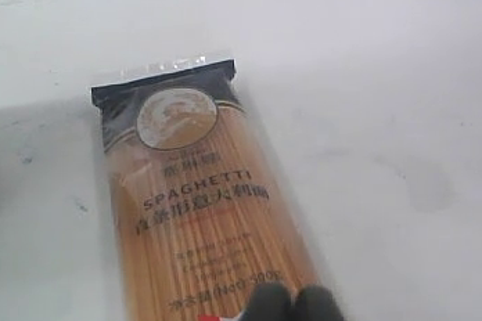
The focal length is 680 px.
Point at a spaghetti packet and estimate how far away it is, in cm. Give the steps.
Position in the image: (207, 231)
Endpoints: (120, 256), (297, 231)
Size in pixels = sqrt((297 - 120)**2 + (256 - 231)**2) = 179 px
Actual size ~ 9.0 cm
Distance from the camera = focal length * actual size / size in pixels = 680 * 9.0 / 179 = 34.2 cm
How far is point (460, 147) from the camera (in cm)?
42.2
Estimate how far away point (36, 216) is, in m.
0.403
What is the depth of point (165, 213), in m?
0.351
